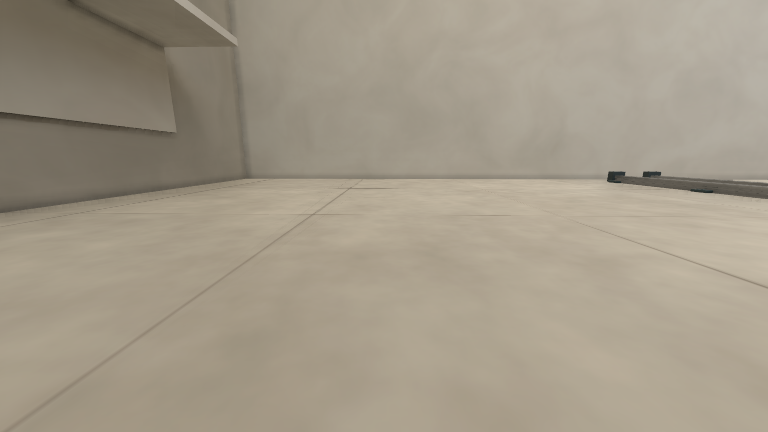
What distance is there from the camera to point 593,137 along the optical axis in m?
1.759

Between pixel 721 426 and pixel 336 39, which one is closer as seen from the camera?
pixel 721 426

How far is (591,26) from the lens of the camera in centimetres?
163.1

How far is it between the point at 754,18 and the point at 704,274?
2.506 m

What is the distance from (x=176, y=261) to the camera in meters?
0.370

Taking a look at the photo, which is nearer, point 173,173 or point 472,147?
point 173,173

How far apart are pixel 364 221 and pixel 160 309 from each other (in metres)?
0.395

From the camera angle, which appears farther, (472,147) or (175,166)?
(472,147)

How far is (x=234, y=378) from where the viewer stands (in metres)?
0.174

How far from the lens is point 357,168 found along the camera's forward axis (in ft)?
6.045

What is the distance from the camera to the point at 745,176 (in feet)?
5.848

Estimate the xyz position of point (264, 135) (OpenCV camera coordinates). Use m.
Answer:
(-0.793, -0.534, 1.815)

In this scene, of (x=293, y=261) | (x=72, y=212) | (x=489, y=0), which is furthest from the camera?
(x=489, y=0)

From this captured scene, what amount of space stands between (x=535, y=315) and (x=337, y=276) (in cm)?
20.7

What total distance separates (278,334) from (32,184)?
1.057 m

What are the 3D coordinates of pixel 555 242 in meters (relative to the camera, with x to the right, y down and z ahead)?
(0.285, 0.044, 0.454)

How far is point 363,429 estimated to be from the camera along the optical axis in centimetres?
14.1

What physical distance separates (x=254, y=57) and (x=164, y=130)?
84.3 centimetres

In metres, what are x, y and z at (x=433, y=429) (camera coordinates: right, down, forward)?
(0.026, 0.110, 0.141)

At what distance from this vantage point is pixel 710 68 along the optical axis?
1.659 m

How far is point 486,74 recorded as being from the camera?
1701mm

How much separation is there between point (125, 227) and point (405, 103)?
1555mm

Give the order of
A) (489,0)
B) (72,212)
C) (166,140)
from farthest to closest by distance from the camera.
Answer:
(489,0) → (166,140) → (72,212)
